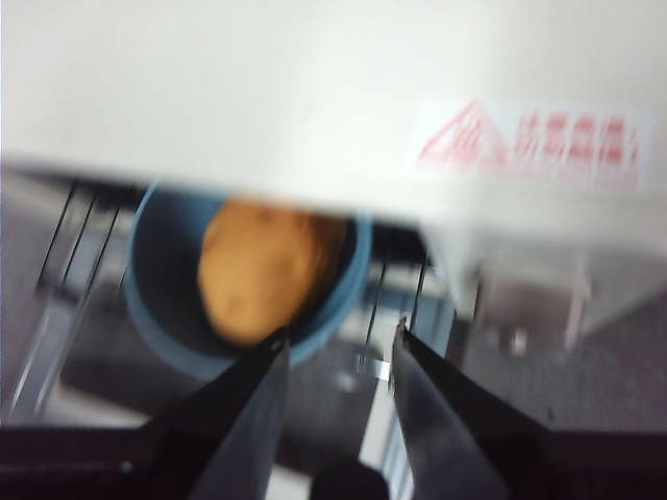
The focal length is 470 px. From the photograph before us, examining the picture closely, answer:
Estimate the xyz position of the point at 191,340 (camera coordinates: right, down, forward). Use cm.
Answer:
(-7.0, 4.3, 21.8)

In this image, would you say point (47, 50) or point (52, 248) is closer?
point (47, 50)

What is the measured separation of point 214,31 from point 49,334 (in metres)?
0.348

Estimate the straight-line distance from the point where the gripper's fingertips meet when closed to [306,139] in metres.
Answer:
0.058

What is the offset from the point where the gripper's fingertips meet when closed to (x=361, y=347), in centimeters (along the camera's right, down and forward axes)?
(1.3, 4.2, 18.8)

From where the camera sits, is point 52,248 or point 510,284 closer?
point 510,284

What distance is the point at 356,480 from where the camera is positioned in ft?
0.380

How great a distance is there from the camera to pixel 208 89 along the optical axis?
14.8 cm

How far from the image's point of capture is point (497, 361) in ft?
0.972

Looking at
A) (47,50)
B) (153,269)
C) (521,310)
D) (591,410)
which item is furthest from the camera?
(591,410)

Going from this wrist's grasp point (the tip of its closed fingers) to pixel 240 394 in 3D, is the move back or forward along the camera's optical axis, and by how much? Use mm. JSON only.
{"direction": "back", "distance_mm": 42}

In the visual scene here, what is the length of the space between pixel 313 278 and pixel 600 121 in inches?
5.23

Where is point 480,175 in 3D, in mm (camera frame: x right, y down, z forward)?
(35, -18, 117)

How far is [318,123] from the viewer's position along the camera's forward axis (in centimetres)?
13.4

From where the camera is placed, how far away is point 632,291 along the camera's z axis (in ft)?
0.481

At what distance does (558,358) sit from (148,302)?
23.6cm

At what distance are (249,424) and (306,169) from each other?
6.9cm

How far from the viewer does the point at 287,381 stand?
5.00 inches

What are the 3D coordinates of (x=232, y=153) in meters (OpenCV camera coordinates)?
(-0.032, -0.028, 0.140)

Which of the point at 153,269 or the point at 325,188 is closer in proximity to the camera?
the point at 325,188

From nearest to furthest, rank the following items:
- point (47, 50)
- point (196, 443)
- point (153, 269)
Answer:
point (196, 443)
point (47, 50)
point (153, 269)

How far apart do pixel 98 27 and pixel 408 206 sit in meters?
0.134

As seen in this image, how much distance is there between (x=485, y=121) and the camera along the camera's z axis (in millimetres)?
121

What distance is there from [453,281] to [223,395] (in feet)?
0.384

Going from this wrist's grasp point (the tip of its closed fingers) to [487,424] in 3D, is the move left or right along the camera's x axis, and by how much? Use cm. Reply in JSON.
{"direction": "right", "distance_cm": 2.5}

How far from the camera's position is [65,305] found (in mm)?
401

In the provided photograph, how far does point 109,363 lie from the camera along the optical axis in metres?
0.373
